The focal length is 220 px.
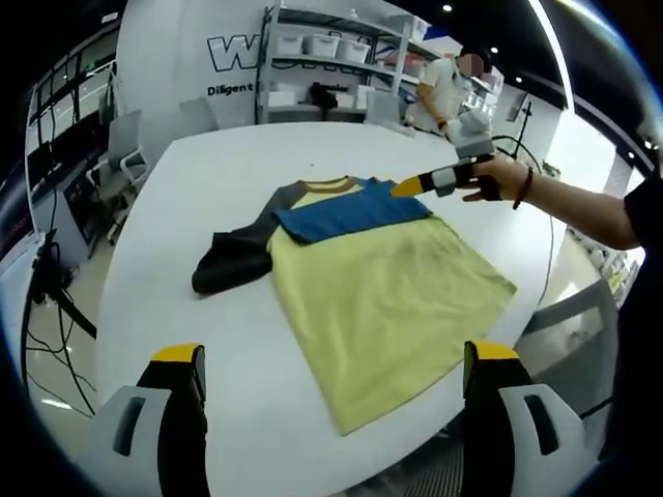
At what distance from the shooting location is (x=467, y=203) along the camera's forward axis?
536mm

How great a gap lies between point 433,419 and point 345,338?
139mm

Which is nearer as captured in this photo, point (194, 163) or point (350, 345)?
point (350, 345)

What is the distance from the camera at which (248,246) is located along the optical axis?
276 millimetres

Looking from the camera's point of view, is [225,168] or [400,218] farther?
[225,168]

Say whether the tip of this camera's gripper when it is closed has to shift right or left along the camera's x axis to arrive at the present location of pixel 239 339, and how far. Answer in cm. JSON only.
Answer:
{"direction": "left", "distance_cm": 10.2}

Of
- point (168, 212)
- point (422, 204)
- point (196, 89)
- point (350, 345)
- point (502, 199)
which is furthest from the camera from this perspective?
point (196, 89)

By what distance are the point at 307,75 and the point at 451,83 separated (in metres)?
1.756

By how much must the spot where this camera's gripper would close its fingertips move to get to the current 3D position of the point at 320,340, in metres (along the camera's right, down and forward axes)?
(-0.015, 0.048, 0.098)

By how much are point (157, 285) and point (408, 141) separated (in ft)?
3.720

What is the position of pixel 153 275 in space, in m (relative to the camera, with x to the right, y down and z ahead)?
(-0.268, 0.040, 0.238)

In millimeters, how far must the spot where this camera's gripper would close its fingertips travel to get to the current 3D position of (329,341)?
110

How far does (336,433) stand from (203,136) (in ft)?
3.532

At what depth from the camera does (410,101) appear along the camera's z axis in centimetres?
287.2

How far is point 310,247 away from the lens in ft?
1.054

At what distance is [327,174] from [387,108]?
82.19 inches

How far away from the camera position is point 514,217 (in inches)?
21.68

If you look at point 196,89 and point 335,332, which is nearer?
point 335,332

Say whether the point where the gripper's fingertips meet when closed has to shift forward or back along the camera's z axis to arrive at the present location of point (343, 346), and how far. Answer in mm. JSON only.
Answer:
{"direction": "forward", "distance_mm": 95}

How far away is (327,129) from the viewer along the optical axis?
0.901 meters

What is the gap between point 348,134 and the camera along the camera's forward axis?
88.3cm

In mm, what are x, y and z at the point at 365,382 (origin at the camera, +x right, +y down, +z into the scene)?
(29, 135, 191)

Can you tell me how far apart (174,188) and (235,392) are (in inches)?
18.72

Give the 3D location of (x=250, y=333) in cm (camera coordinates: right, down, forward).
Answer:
(-9.4, 9.3, 21.4)

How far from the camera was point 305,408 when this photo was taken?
16.5cm

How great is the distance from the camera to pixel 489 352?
79 mm

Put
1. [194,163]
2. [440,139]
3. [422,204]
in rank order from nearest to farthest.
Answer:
[422,204] < [194,163] < [440,139]
